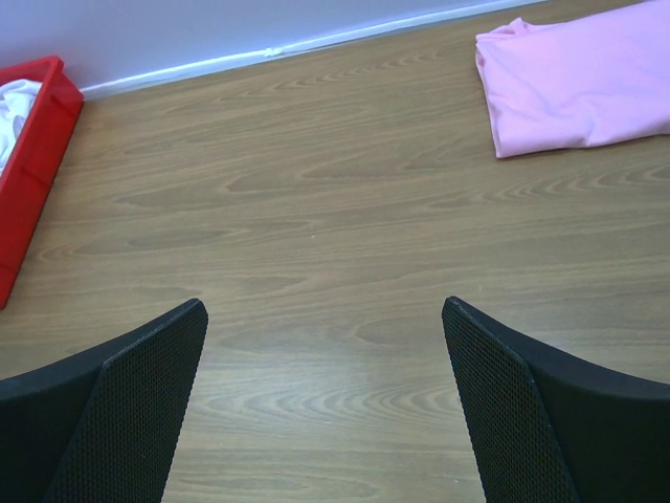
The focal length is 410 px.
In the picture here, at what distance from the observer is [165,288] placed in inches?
20.35

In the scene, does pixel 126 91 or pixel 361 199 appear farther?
pixel 126 91

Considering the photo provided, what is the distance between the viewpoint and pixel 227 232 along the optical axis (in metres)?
0.53

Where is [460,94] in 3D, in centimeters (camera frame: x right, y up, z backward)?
(15.7, 20.4, -52.5)

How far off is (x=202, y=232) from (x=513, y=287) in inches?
15.02

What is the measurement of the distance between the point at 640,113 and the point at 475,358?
44.9 cm

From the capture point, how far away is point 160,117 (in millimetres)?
662

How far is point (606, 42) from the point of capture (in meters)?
0.47

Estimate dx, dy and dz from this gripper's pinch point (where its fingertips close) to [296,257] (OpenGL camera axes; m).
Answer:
(-0.042, 0.015, -0.338)

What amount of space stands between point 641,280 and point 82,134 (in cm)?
82.2

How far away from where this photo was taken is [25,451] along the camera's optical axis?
2.57 inches

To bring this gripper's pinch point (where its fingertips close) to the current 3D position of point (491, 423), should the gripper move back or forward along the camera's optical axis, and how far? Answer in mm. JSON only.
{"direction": "back", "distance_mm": 45}

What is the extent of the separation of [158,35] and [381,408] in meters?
0.66

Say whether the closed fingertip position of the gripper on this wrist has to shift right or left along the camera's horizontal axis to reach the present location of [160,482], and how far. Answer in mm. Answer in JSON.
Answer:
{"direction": "left", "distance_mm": 43}

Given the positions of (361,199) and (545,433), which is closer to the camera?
(545,433)

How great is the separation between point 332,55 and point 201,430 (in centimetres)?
53.9

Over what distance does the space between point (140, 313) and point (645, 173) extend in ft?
1.95

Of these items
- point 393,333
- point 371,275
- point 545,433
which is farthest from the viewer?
point 371,275

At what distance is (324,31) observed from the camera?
25.27 inches

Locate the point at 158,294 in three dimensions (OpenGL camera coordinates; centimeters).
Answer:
(-22.6, -5.2, -51.6)

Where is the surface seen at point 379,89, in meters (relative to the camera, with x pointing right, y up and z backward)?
(0.057, 0.226, -0.564)

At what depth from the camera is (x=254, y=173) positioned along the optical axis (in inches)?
22.01

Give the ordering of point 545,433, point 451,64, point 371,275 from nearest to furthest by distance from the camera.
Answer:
point 545,433 < point 371,275 < point 451,64

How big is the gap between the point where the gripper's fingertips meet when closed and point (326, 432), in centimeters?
29.1

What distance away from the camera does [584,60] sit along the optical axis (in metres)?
0.47

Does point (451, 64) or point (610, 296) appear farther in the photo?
point (451, 64)

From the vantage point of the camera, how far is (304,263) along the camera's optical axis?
0.48 metres
